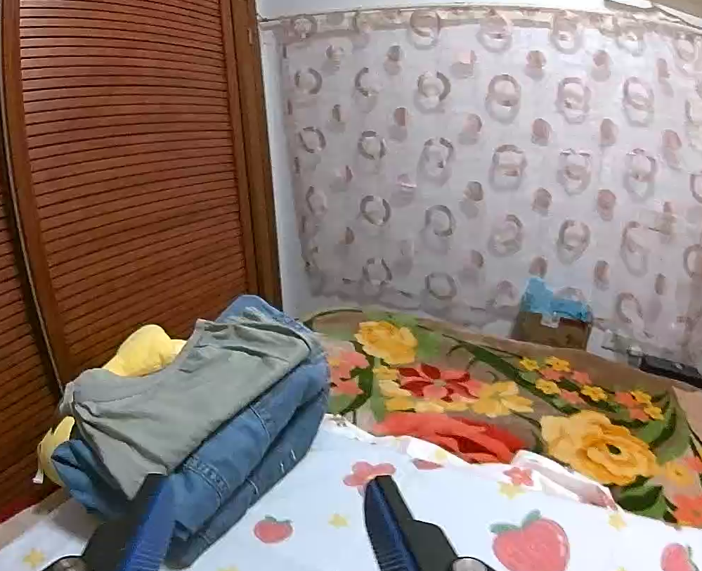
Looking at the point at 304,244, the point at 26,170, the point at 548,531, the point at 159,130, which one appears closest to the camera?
the point at 548,531

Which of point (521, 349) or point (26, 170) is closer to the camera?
point (26, 170)

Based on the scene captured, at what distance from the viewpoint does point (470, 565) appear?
74 millimetres

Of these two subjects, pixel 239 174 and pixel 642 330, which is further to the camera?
pixel 642 330

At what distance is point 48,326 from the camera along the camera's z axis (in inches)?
28.71

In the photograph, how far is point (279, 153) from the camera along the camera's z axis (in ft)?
7.294

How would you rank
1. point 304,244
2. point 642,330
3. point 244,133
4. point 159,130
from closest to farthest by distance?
point 159,130, point 244,133, point 642,330, point 304,244

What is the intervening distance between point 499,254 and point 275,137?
122.3 centimetres

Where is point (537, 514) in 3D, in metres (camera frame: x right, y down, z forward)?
(0.190, 0.204, 0.362)

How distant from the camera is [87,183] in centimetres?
81.0

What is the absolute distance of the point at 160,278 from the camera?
1027mm

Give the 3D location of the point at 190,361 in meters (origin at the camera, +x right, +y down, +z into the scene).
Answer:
(-0.160, 0.074, 0.424)

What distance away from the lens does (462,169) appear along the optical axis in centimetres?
193.5

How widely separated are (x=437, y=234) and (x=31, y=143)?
1707 millimetres

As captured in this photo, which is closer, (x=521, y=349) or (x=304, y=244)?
(x=521, y=349)

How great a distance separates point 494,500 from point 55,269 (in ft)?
2.798

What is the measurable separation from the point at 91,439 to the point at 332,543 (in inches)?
8.98

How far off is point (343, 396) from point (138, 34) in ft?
3.305

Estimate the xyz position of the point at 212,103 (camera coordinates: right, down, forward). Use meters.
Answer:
(-0.357, -0.528, 1.142)

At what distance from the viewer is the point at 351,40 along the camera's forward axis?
76.47 inches

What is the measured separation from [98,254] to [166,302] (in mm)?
246

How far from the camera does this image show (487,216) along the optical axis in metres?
1.941

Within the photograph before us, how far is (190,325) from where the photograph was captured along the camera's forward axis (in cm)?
113.8
